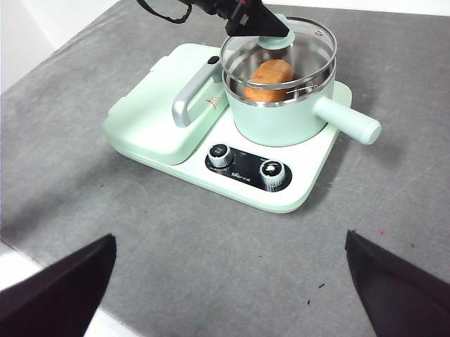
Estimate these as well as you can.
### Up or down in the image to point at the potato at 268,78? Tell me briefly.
Up, in its own frame.

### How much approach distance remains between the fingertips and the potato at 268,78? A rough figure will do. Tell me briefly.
Approximately 13 in.

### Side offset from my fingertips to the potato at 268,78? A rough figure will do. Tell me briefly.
Maybe 2 in right.

